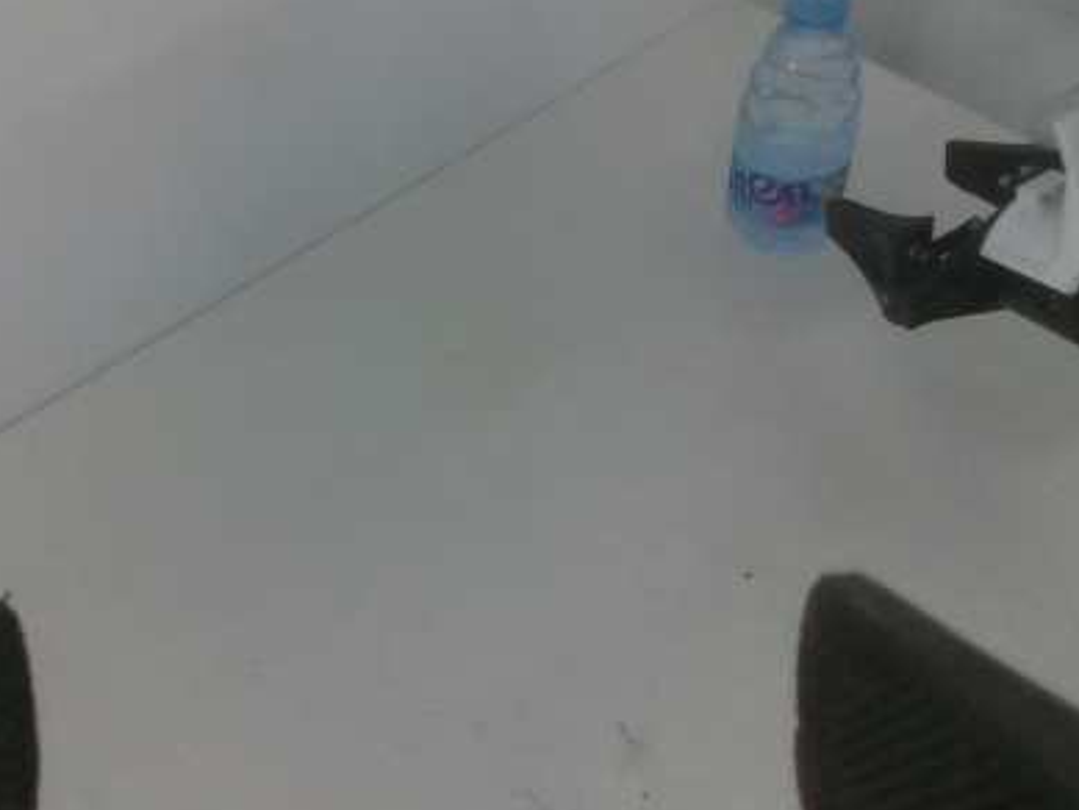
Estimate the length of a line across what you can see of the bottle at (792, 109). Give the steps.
Actual size ≈ 6.4 cm
Opposite edges: (741, 101), (859, 120)
Size in pixels = √((859 - 741)² + (120 - 101)²) = 120 px
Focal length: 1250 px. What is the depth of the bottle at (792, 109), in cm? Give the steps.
Depth = focal length × actual size / size in pixels = 1250 × 6.4 / 120 = 66.7 cm
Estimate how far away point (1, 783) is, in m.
0.108
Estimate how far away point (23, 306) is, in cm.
68.6
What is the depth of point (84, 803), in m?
0.571
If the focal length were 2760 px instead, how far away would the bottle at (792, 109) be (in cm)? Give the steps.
Depth = focal length × actual size / size in pixels = 2760 × 6.4 / 120 = 147.2 cm
